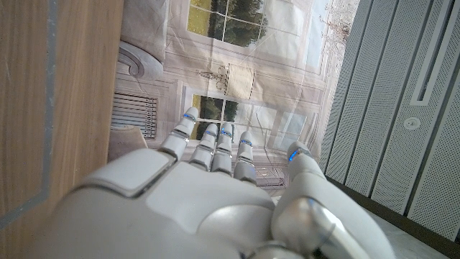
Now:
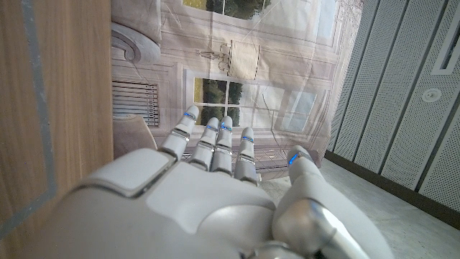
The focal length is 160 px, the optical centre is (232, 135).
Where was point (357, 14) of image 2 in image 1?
[341, 49]
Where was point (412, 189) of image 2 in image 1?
[401, 214]
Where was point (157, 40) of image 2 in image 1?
[161, 59]
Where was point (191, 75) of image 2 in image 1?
[190, 92]
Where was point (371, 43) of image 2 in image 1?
[357, 74]
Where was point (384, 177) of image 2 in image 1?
[374, 201]
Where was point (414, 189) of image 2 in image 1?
[403, 214]
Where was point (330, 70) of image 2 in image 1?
[318, 95]
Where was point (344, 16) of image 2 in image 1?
[330, 49]
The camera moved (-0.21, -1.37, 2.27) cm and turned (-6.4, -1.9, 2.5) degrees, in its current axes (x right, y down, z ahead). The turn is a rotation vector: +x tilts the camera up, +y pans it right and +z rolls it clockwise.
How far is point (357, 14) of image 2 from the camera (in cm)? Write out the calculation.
In image 1: (341, 49)
Lens distortion: small, but non-square pixels can throw off triangulation
Estimated depth ≈ 63.2 cm
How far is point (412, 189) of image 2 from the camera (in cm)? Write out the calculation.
In image 1: (401, 214)
Lens distortion: small, but non-square pixels can throw off triangulation
Estimated depth ≈ 98.3 cm
